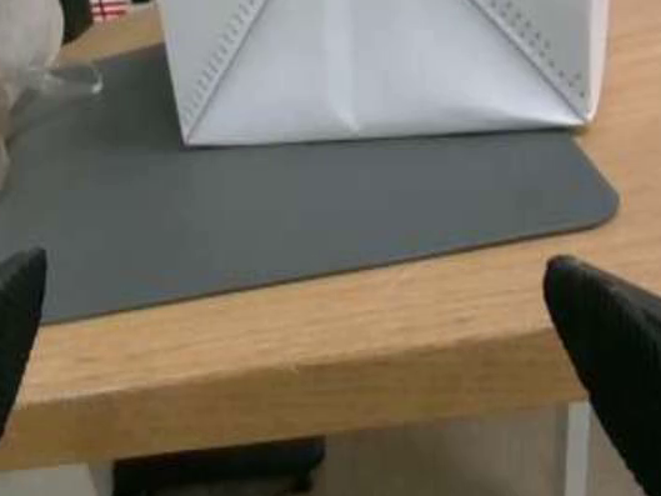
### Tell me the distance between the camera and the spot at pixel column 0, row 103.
0.384 m.

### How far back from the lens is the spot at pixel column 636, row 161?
0.213 m.

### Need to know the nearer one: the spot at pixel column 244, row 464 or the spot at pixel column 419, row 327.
The spot at pixel column 419, row 327.

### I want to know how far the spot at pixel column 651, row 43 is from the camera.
0.292 m.

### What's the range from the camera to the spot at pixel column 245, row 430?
0.171 m.

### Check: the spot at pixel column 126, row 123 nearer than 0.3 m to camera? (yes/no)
No.

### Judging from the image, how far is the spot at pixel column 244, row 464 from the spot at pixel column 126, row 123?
0.843 m.

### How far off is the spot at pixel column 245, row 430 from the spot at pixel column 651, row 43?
0.232 m.

